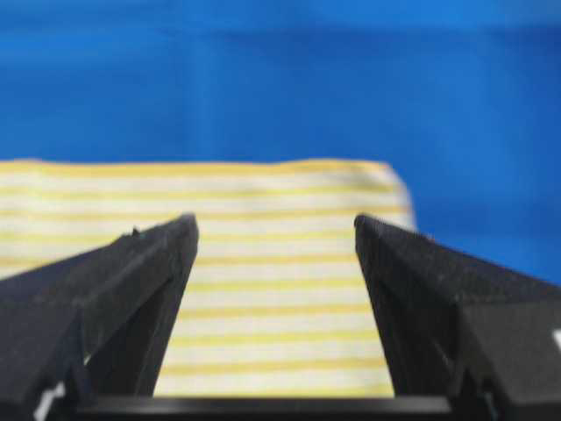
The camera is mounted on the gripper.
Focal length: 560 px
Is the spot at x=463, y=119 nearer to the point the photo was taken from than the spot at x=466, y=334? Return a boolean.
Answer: False
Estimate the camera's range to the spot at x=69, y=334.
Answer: About 8.8 cm.
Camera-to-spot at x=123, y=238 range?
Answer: About 12.9 cm.
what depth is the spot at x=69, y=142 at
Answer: About 30.7 cm.
